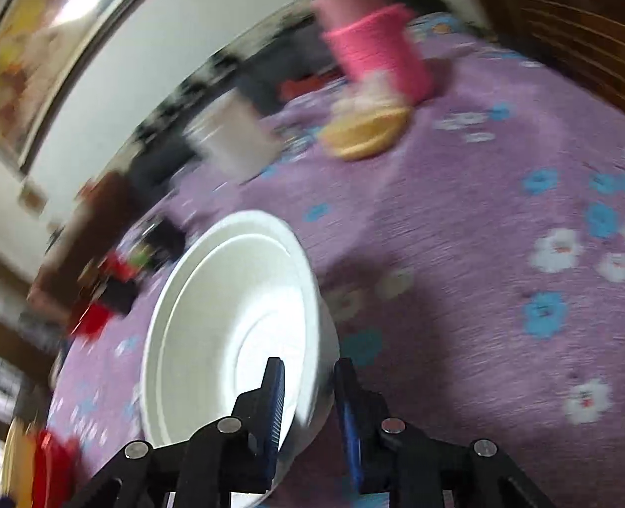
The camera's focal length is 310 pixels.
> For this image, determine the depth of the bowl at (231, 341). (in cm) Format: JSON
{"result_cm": 19.1}
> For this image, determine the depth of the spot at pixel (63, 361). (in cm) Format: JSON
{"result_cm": 149.8}
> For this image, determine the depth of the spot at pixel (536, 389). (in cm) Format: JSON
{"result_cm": 9.4}
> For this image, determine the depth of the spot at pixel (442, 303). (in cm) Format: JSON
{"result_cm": 15.0}
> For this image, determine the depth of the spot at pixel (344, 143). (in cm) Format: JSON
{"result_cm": 28.3}
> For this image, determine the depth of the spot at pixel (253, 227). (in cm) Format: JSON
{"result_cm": 16.5}
